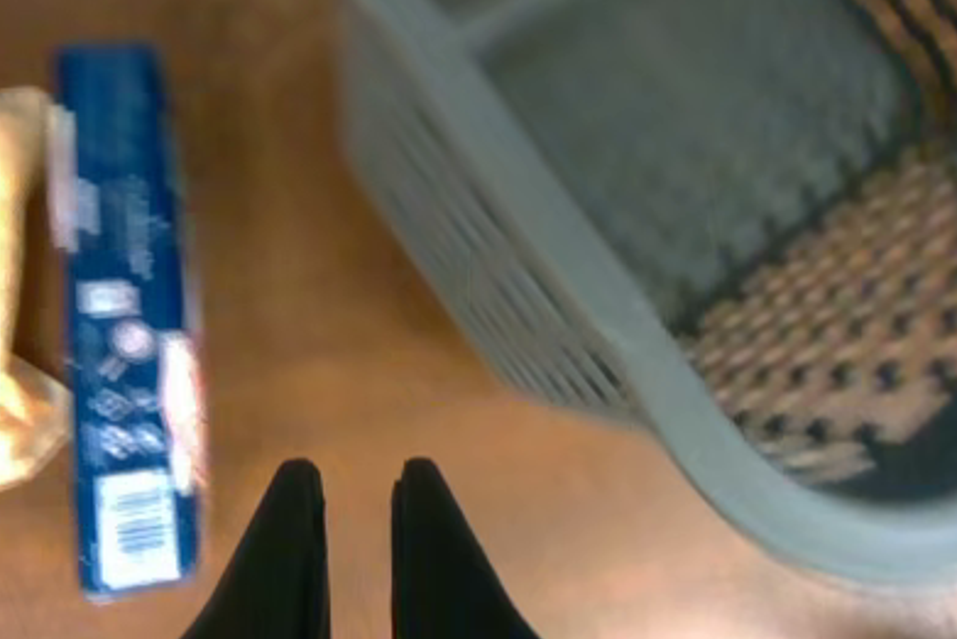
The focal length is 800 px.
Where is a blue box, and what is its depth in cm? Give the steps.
Pixel: (111, 175)
Opposite edges: (107, 46), (149, 585)
Span in pixels = sqrt((149 - 107)**2 + (585 - 46)**2) = 541 px
Physical span ~ 26.2 cm
Depth = focal length * physical span / span in pixels = 800 * 26.2 / 541 = 38.7 cm
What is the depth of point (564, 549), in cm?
45.5
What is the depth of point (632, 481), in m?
0.471
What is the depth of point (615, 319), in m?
0.199
